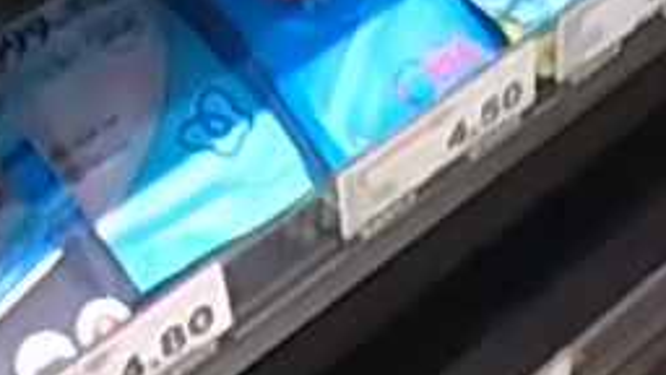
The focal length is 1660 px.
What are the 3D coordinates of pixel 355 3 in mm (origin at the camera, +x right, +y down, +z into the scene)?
(8, -63, 567)

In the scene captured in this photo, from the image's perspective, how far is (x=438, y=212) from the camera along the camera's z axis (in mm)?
584

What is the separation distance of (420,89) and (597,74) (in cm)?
7.7

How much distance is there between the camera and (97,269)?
0.526 meters

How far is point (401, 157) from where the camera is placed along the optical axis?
552 mm

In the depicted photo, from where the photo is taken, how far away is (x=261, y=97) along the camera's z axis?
22.24 inches

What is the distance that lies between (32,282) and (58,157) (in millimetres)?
57

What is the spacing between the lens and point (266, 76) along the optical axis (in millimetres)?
565

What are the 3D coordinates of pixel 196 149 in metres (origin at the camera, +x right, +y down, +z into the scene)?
(-0.046, -0.013, 0.560)

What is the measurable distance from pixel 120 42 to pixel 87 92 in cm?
2.2

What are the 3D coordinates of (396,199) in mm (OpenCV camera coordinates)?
(22, 4, 561)

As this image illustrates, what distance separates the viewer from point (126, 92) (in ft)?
1.854

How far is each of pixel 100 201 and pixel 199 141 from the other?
3.8 centimetres

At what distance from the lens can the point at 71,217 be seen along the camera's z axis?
1.739 ft

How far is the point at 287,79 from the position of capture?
565mm

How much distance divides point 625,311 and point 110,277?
0.286 metres

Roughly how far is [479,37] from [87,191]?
0.147m

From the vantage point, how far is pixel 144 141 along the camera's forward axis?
1.833 ft
